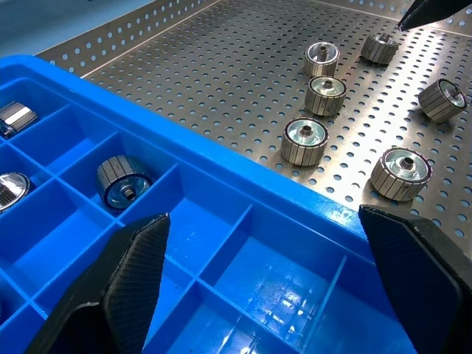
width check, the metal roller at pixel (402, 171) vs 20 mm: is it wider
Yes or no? Yes
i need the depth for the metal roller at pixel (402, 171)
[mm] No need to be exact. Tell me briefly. Roughly 208 mm.
